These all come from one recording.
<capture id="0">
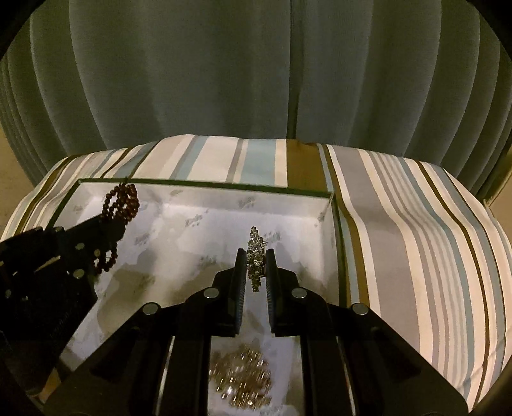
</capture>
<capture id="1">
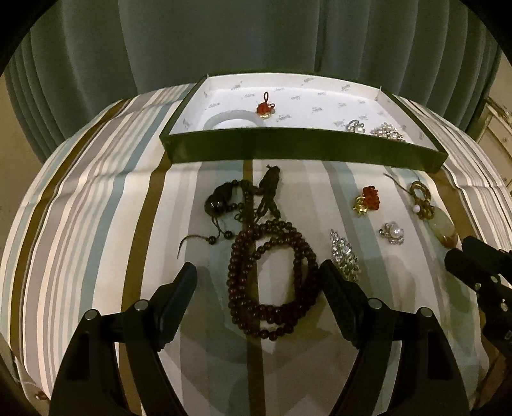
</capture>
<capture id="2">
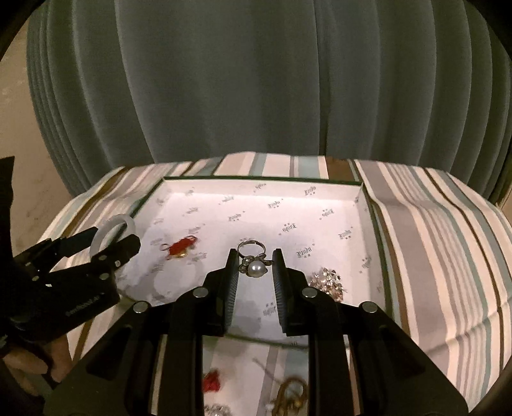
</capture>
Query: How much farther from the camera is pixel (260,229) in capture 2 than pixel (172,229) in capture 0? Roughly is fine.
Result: 3 in
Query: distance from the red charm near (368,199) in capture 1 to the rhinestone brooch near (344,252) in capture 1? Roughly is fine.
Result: 2 in
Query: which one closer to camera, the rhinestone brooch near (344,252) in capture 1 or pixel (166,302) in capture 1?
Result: pixel (166,302) in capture 1
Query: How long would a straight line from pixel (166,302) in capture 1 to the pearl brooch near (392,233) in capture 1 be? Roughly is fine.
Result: 6 in
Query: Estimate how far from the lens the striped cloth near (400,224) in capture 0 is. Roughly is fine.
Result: 7 in
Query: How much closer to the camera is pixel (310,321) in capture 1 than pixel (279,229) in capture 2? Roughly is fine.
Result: 6 in
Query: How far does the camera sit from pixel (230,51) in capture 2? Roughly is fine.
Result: 17 in
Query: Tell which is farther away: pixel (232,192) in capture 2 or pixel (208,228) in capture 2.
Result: pixel (232,192) in capture 2
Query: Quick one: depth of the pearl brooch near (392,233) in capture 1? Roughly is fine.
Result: 5 in
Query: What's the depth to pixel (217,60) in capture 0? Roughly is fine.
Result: 14 in
